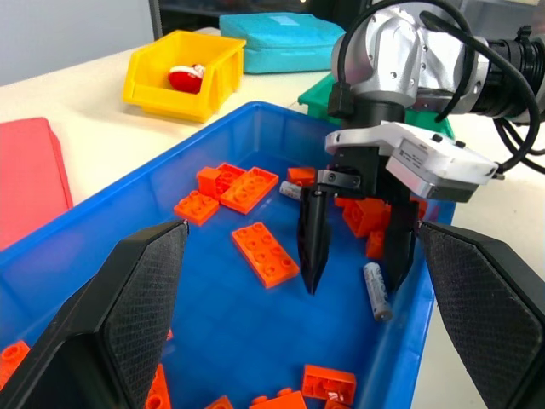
[INFO] d(the surface at (x=195, y=129), the surface at (x=445, y=148)): 35.5cm
[INFO] camera-nearest of the surface at (x=195, y=129) and the surface at (x=532, y=52): the surface at (x=532, y=52)
[INFO] the surface at (x=445, y=148)-the surface at (x=342, y=228) closer to camera: the surface at (x=445, y=148)
[INFO] the surface at (x=481, y=224) distance from viewpoint: 34.4cm
[INFO] farther item, the surface at (x=180, y=183) vs the surface at (x=319, y=348): the surface at (x=180, y=183)
